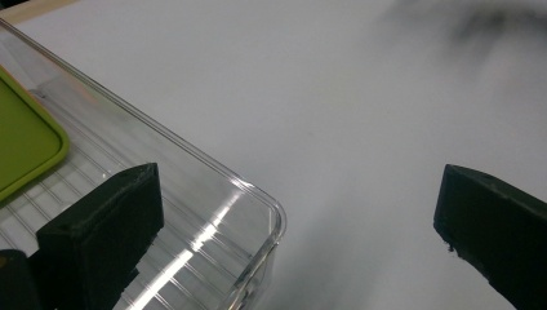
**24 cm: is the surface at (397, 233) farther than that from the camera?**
No

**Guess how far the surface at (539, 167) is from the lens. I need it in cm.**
21.1 cm

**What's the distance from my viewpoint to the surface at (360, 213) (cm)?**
18.2 cm

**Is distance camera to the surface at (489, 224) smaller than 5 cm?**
No

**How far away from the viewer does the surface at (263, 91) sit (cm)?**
24.7 cm

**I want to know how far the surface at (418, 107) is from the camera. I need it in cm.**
24.3 cm

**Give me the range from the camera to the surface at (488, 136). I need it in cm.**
22.7 cm

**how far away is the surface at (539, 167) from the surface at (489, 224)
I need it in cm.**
20.3 cm

